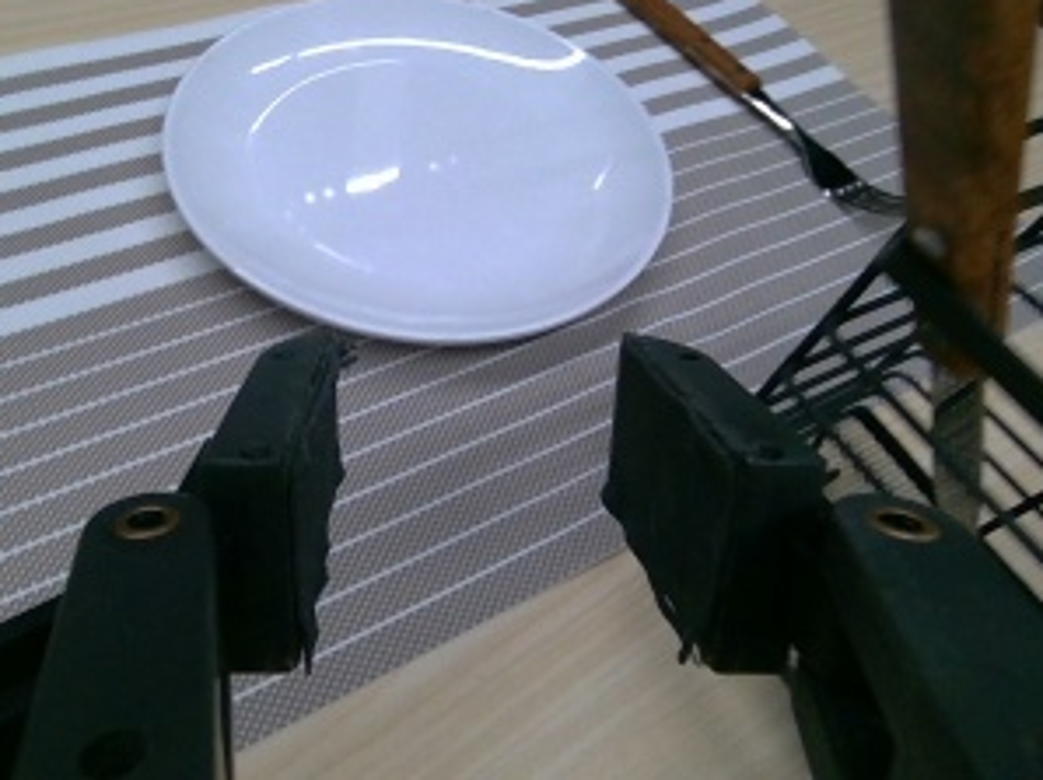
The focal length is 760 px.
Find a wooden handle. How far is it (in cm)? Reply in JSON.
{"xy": [645, 1], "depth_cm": 39.8}
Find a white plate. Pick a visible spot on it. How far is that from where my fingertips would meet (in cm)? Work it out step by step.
Where the fingertips would meet: pixel (481, 411), depth ≈ 11.4 cm
White plate: pixel (418, 159), depth ≈ 31.6 cm
Ahead = object depth − fingertip depth = 31.6 − 11.4 = 20.2 cm
Right of the fingertips ≈ -0.9 cm
Down from the fingertips ≈ -9.1 cm
Straight-line distance = √(ahead² + right² + down²) = √(20.2² + (-0.9)² + (-9.1)²) = 22.2 cm
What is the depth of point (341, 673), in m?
0.21
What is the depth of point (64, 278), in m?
0.27
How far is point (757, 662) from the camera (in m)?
0.08
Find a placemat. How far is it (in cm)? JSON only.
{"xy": [68, 334], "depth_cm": 25.6}
